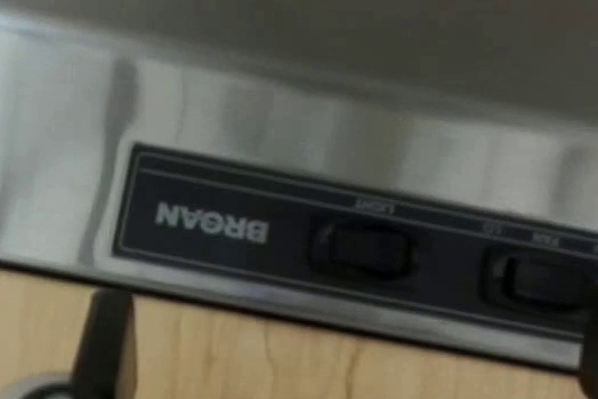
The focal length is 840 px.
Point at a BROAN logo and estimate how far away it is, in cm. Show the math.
Location: (183, 217)
Endpoints: (157, 212), (267, 233)
Size in pixels = sqrt((267 - 157)**2 + (233 - 212)**2) = 112 px
Real size ~ 2.9 cm
Distance from the camera = focal length * real size / size in pixels = 840 * 2.9 / 112 = 21.8 cm
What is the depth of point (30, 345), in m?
0.213
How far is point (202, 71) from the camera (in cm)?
22.3
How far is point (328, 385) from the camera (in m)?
0.216
